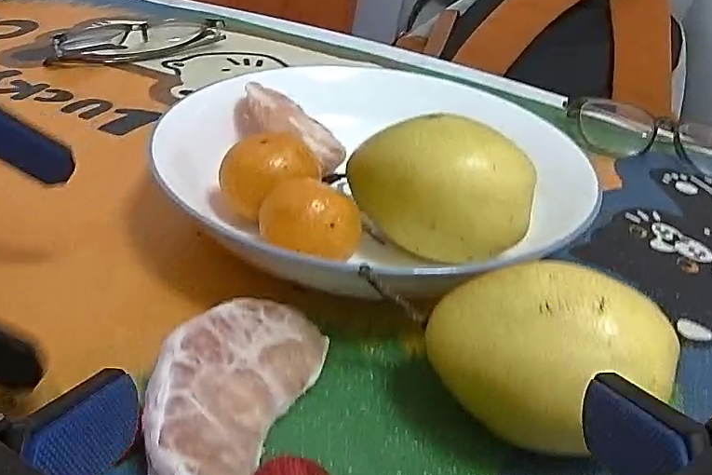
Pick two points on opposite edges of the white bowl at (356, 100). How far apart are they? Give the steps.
True span: about 19.1 cm
Edges: (150, 152), (595, 213)
Span in pixels = sqrt((595 - 150)^2 + (213 - 152)^2) = 449 px
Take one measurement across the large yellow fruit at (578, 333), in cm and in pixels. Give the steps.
True span: about 6.4 cm
Edges: (463, 406), (642, 294)
Span in pixels = sqrt((642 - 463)^2 + (406 - 294)^2) = 211 px
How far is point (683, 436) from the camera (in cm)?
9.4
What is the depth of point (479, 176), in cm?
26.5
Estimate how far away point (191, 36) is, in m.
0.557
